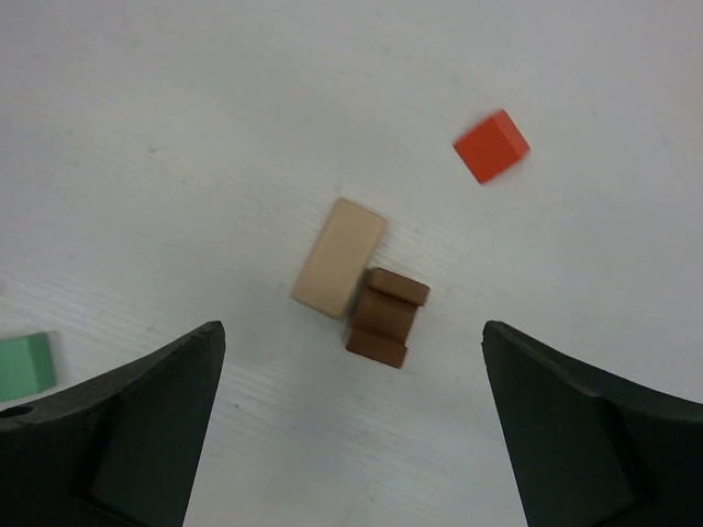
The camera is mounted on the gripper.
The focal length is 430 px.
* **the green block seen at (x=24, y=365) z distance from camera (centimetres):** 21.0
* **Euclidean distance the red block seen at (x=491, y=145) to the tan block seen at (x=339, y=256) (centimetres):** 10.2
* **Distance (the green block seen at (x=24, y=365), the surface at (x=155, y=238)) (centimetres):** 8.7
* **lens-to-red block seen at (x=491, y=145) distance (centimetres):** 23.3
